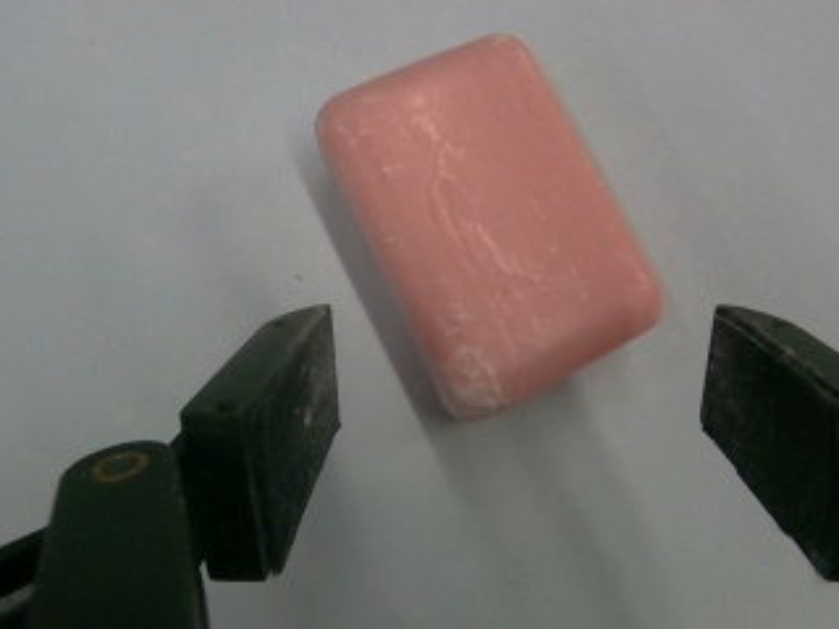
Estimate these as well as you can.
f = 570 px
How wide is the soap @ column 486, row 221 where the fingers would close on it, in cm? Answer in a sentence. The breadth of the soap @ column 486, row 221 is about 5.0 cm.
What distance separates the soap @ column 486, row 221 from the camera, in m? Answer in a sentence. The depth of the soap @ column 486, row 221 is 0.116 m.
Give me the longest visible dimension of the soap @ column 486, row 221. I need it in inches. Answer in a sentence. The length of the soap @ column 486, row 221 is about 2.9 in.
